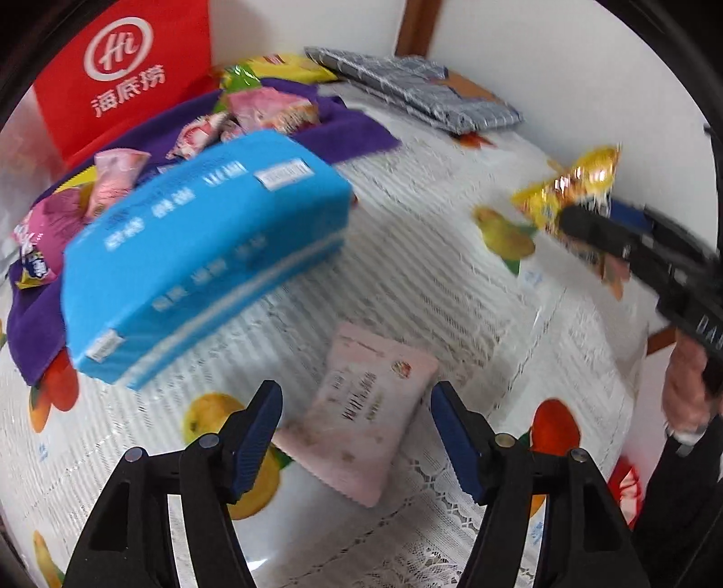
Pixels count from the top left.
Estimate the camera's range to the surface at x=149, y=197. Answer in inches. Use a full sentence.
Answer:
The camera sees the surface at x=149, y=197 at a depth of 4.0 in.
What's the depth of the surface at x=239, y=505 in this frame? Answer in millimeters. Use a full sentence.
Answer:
From the viewpoint of this photo, the surface at x=239, y=505 is 97 mm away.
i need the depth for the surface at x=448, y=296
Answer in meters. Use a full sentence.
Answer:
Along the camera's viewing axis, the surface at x=448, y=296 is 0.166 m out.
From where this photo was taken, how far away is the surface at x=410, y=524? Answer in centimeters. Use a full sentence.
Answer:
From the viewpoint of this photo, the surface at x=410, y=524 is 10.3 cm away.
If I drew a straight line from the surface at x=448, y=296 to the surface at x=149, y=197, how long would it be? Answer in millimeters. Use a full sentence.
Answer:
distance from the surface at x=448, y=296 to the surface at x=149, y=197 is roughly 179 mm
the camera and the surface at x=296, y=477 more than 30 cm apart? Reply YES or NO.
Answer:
NO
